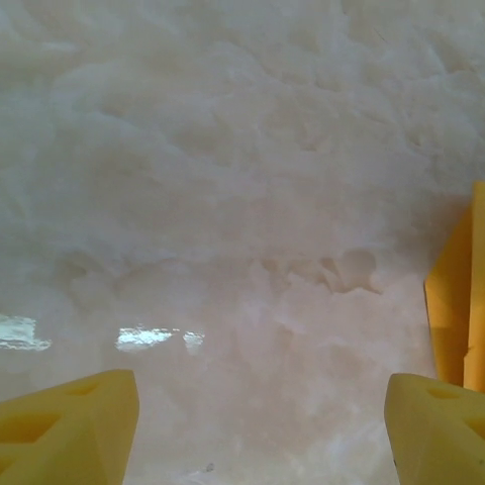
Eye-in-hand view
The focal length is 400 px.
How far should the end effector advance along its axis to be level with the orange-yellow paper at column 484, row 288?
13.1 cm
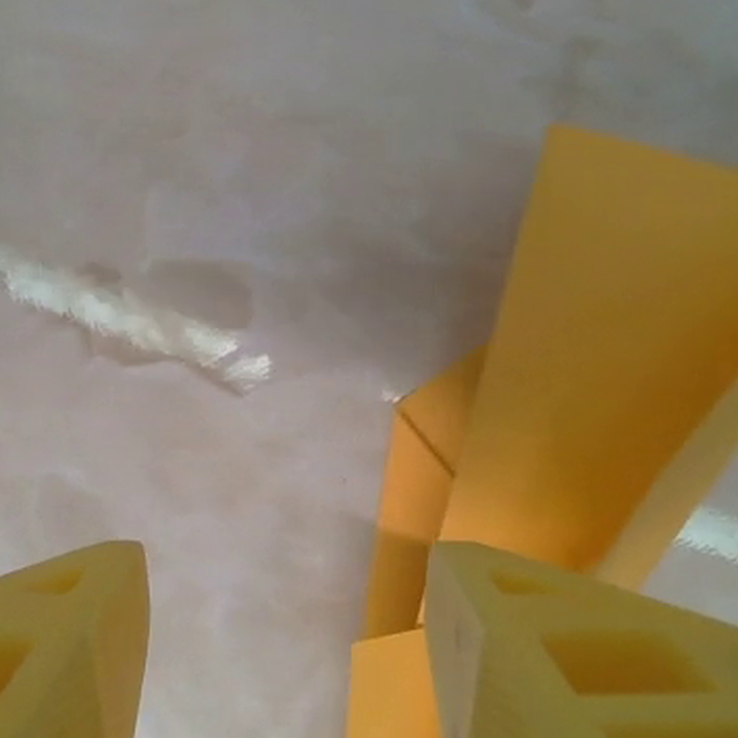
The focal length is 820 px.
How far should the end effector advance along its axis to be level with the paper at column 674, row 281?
5.2 cm
